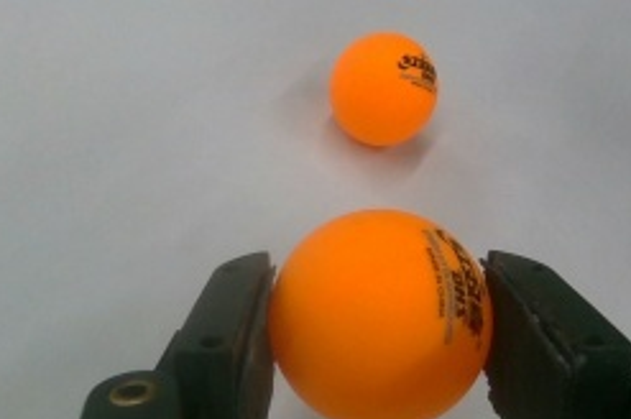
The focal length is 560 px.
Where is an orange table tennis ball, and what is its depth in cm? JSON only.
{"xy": [379, 307], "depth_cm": 7.4}
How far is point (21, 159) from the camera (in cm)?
18.1
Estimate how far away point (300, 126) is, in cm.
21.6
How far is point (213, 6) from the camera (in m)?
0.24
